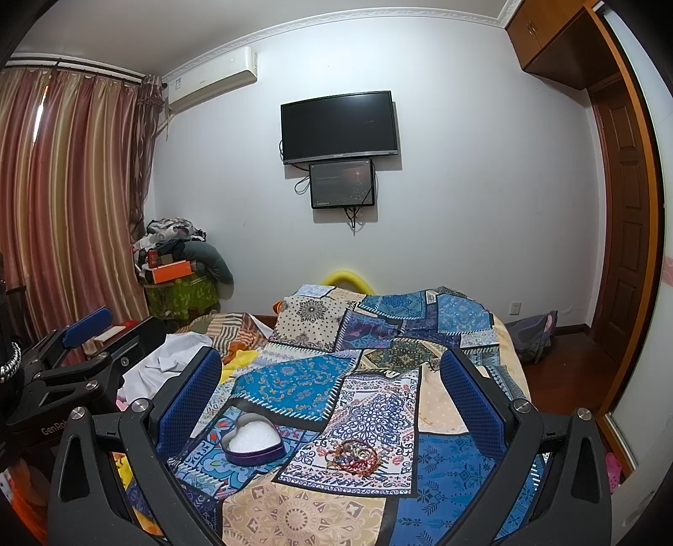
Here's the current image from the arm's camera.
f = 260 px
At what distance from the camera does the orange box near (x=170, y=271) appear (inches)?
59.3 inches
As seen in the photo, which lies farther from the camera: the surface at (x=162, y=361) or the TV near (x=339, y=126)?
the TV near (x=339, y=126)
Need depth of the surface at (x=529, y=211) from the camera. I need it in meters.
1.325 meters
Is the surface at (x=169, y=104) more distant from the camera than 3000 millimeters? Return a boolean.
false
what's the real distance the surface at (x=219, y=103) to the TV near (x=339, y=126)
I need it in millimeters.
1070 millimeters
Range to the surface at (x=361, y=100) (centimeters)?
134.9 centimeters
